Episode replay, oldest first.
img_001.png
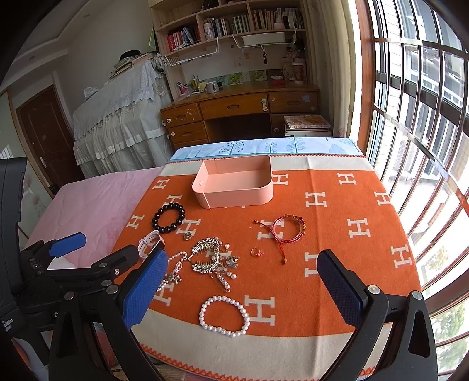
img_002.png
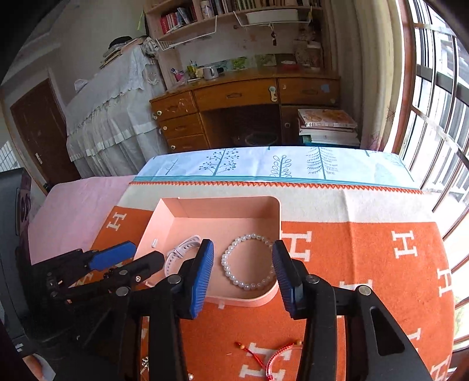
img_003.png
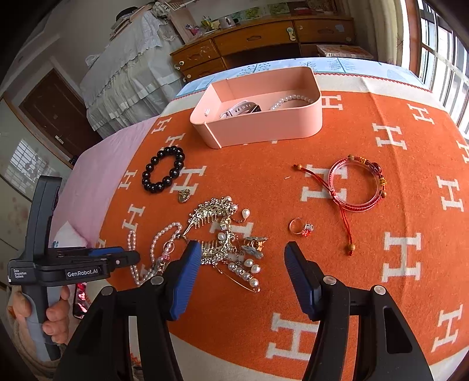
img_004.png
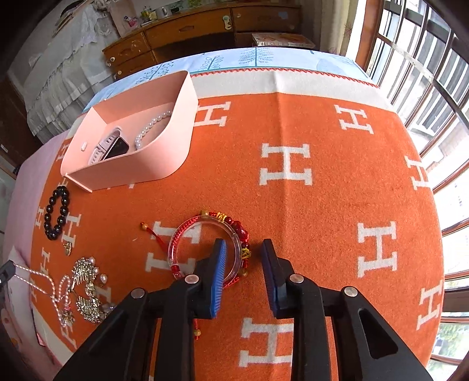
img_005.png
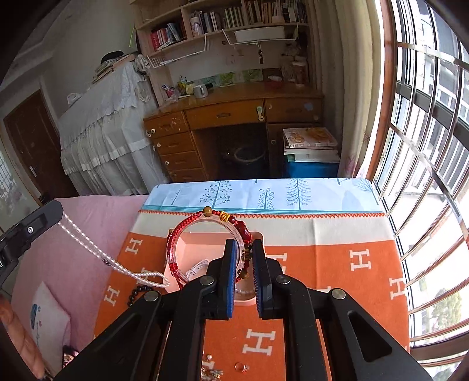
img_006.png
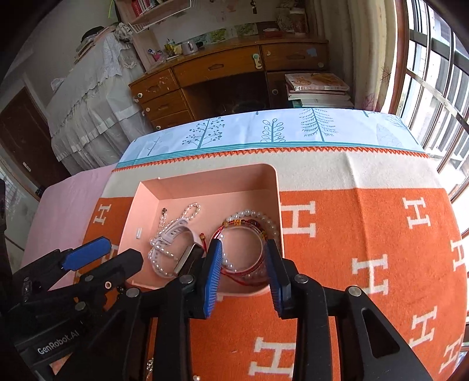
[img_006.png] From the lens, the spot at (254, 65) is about 72.9 cm away.
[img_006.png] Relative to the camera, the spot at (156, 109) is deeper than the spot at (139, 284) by 84.0 cm.
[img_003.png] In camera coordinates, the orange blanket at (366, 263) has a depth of 12.0 cm.
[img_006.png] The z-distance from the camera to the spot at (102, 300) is 7.4 cm.
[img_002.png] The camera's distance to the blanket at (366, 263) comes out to 17.7 cm.
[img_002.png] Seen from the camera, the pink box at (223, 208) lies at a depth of 25.2 cm.
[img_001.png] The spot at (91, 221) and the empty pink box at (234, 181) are 79.6 cm apart.
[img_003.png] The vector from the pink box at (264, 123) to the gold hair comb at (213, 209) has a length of 11.5 cm.
